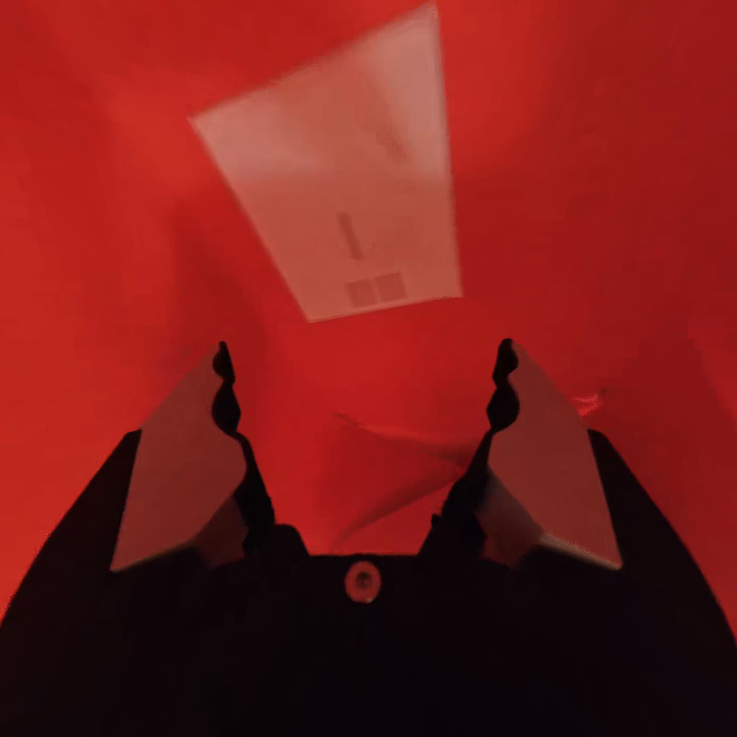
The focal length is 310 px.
- Where along the depth axis is the point at (x=109, y=314), counting from the camera? Tell me briefly.
- 176 millimeters.
- which is deeper the point at (x=91, y=211) or the point at (x=144, y=24)
Answer in a sentence.
- The point at (x=91, y=211) is further.
- Please report the distance between the lens and the point at (x=156, y=309). Tell me briefly.
- Somewhere near 196 millimeters.
- In this picture, how far from the camera is the point at (x=375, y=459)? Tell me briefly.
- Approximately 303 millimeters.
